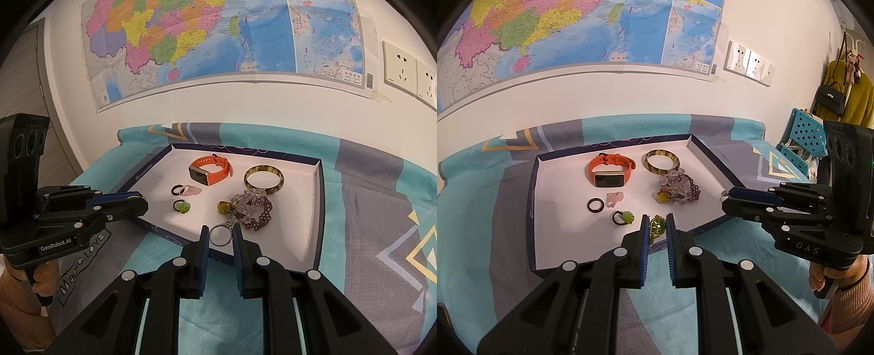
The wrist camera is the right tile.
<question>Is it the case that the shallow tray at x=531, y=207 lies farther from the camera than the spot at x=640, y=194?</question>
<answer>no</answer>
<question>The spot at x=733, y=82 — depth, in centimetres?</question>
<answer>38.5 cm, roughly.</answer>
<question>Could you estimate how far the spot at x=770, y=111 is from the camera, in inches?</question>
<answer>It's roughly 20.6 in from the lens.</answer>
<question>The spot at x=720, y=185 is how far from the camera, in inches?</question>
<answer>Looks like 10.9 in.</answer>
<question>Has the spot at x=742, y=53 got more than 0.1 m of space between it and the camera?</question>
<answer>yes</answer>
